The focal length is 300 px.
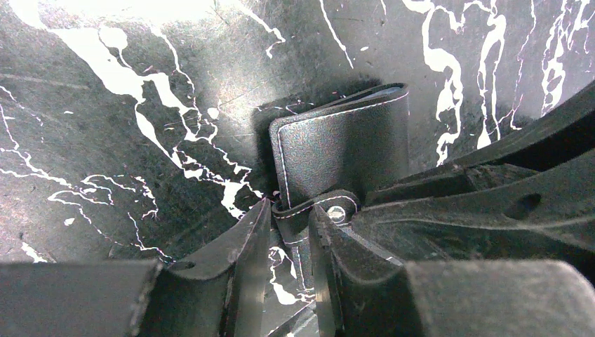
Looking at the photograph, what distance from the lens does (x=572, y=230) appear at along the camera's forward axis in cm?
6.6

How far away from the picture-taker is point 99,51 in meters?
0.10

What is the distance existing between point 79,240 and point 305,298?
13.6cm

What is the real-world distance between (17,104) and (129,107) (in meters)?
0.03

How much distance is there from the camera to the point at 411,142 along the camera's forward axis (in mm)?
188

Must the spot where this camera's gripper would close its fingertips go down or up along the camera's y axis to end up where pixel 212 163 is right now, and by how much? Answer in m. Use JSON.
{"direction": "up", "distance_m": 0.021}

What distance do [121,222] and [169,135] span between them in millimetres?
44

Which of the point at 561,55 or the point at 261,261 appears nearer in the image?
the point at 261,261

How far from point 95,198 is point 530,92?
283 mm

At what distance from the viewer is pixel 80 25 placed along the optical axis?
0.325 feet

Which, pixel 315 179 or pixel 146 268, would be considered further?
pixel 315 179

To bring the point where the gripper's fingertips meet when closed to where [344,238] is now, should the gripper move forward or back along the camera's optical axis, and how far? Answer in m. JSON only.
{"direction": "back", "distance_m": 0.052}

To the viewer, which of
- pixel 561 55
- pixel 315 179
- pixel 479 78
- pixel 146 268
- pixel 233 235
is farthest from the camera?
pixel 561 55

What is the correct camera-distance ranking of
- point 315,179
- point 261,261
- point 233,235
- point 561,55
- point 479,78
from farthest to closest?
point 561,55 > point 479,78 > point 315,179 > point 261,261 > point 233,235

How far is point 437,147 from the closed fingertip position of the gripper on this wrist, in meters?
0.12

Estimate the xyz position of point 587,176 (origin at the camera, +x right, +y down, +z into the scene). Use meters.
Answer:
(0.068, 0.001, 0.069)

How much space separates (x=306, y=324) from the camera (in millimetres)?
218

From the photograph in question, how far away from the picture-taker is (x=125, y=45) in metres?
0.11

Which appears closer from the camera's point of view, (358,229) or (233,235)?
(233,235)

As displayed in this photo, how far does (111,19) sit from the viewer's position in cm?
10.2

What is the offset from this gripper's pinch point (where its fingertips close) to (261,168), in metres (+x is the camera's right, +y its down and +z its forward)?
(-0.013, -0.019, 0.000)

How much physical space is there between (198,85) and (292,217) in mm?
73

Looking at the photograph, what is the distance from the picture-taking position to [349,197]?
0.15 m

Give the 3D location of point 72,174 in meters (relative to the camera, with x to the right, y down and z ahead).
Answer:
(-0.084, 0.001, 0.115)

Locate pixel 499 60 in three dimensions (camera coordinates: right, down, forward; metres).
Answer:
(0.133, -0.072, 0.193)

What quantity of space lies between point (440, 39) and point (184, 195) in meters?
0.16

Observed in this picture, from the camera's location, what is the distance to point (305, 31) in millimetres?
132
